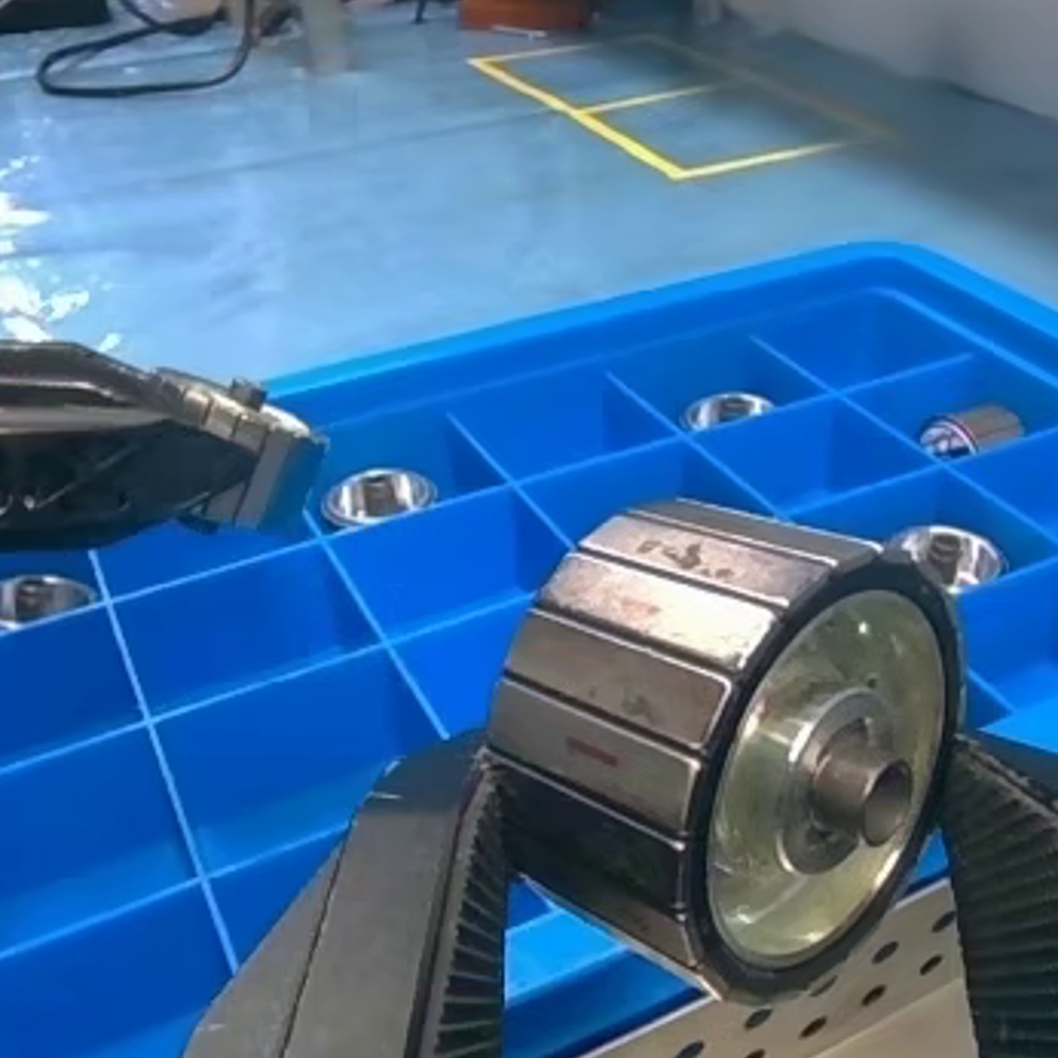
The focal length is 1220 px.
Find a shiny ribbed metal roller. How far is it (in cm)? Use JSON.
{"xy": [729, 701], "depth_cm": 8.6}
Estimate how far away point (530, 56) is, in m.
0.897
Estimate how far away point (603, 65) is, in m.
0.870
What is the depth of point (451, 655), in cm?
29.3
